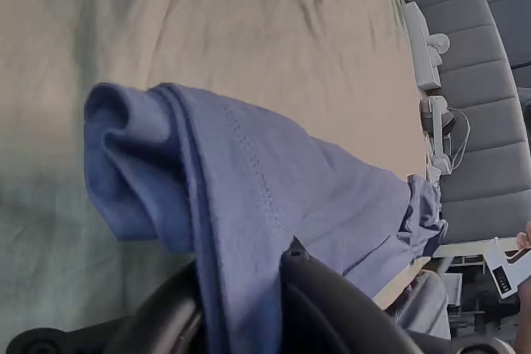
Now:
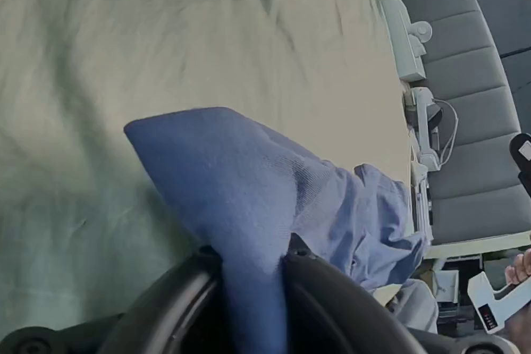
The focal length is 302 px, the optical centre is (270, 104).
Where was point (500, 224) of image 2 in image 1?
[503, 225]
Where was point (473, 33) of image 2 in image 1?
[487, 45]
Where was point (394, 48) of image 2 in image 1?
[413, 57]
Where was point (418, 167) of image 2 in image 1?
[431, 169]
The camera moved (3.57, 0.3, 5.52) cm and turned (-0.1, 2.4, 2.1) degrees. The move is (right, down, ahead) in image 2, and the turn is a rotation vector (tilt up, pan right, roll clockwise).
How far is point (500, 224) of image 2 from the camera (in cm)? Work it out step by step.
Match in image 1: (503, 225)
Lens distortion: too large to triangulate
Estimated depth ≈ 70.1 cm
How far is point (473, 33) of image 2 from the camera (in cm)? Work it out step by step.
Match in image 1: (487, 45)
Lens distortion: too large to triangulate
Estimated depth ≈ 92.3 cm
